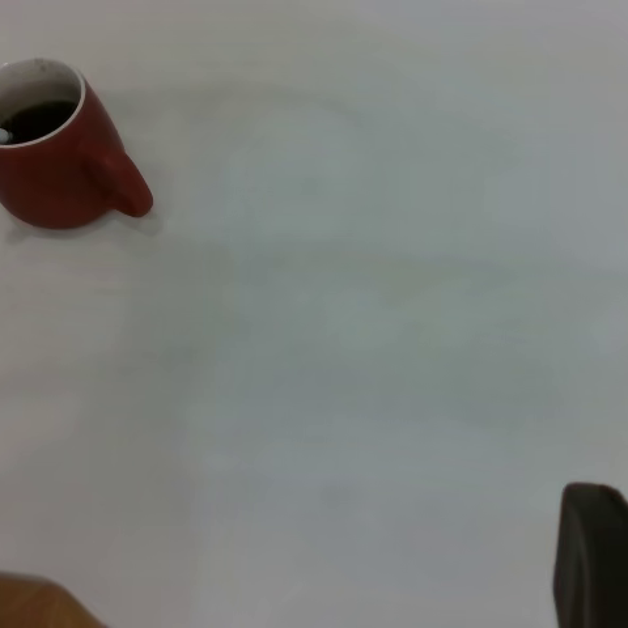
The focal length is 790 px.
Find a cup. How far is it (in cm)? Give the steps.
Position in the image: (50, 175)
Edges: (0, 203), (105, 110)
Size in the image = √((105 - 0)² + (203 - 110)²) = 140 px
Actual size ≈ 10.0 cm
Distance from the camera = focal length · actual size / size in the image = 790 · 10.0 / 140 = 56.4 cm
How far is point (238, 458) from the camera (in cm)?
49.4
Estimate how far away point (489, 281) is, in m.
0.55
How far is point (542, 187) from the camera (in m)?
0.59
